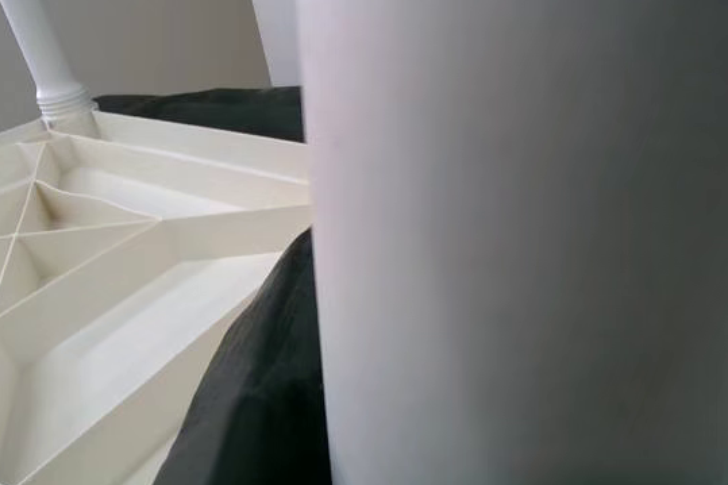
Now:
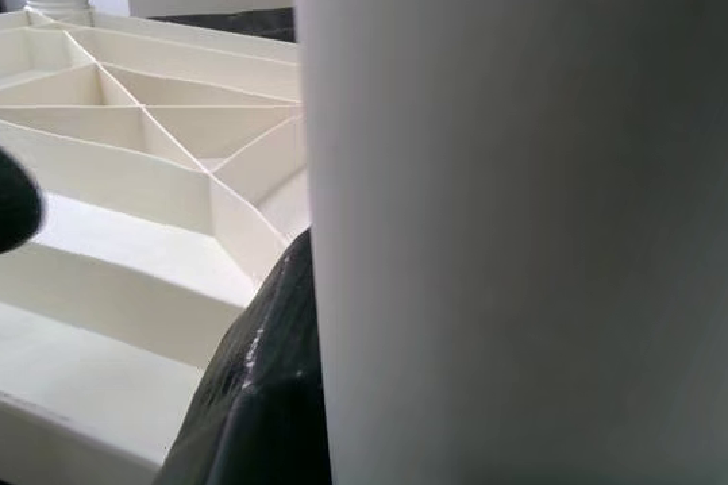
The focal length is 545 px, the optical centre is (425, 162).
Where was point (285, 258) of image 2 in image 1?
on the gripper
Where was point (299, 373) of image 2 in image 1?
on the gripper
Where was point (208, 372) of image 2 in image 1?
on the gripper
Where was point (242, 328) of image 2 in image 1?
on the gripper
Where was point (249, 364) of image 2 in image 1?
on the gripper
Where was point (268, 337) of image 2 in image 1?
on the gripper
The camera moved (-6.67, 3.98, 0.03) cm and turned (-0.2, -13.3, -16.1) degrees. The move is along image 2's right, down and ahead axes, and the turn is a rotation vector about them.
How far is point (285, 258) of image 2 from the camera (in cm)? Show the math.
Same point in image 1: it moves with the camera, so can't triangulate
Estimated depth ≈ 7.7 cm
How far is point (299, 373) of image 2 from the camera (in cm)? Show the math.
Same point in image 1: it moves with the camera, so can't triangulate
Estimated depth ≈ 5.8 cm
